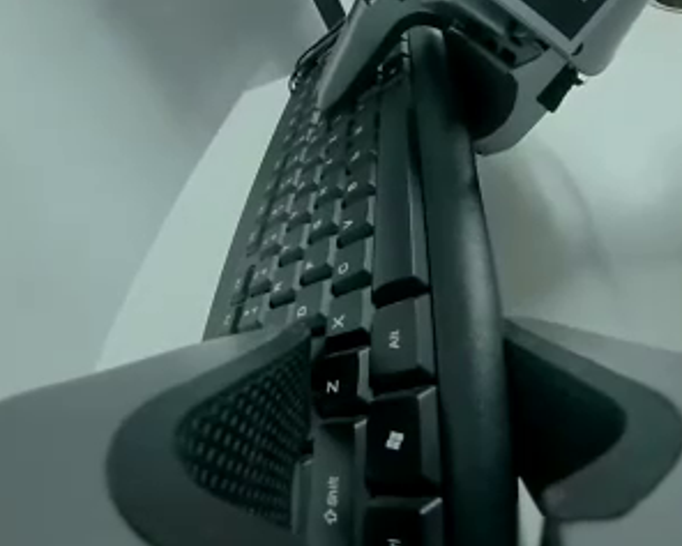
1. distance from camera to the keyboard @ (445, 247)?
4.5 inches
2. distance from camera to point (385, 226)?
5.0 inches
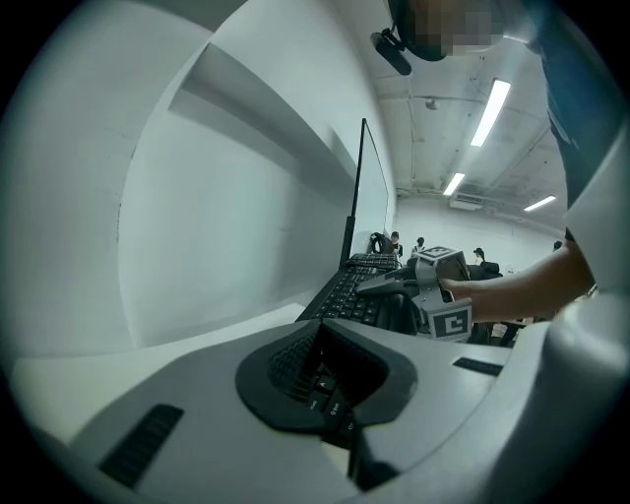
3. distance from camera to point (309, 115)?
18.7 inches
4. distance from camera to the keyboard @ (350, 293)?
10.3 inches
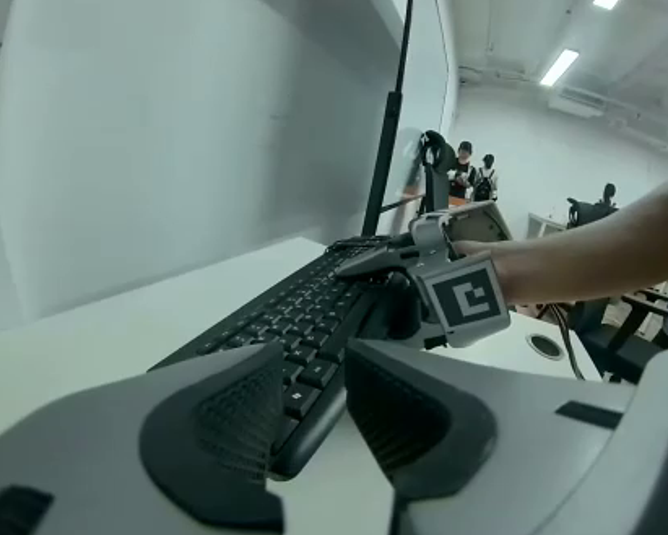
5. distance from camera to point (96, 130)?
9.7 inches
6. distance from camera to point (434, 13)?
24.5 inches
